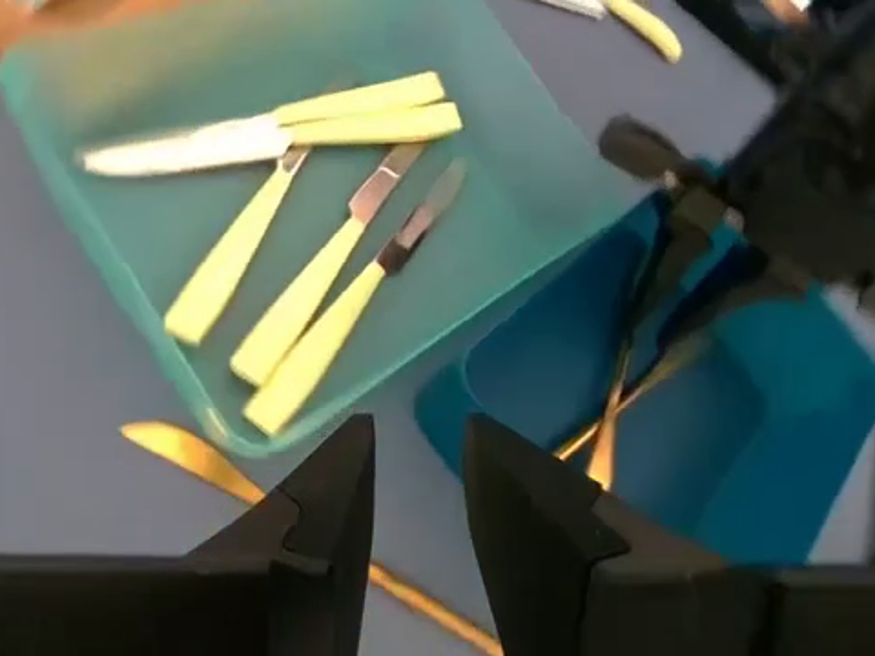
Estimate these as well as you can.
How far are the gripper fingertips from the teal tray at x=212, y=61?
Approximately 26.6 centimetres.
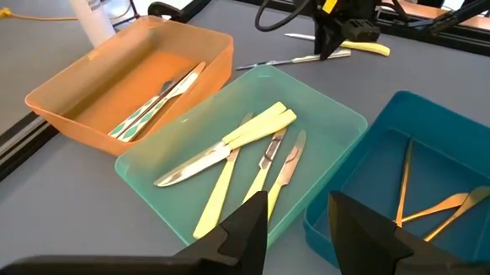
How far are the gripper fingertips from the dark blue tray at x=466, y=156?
Approximately 37.2 centimetres.
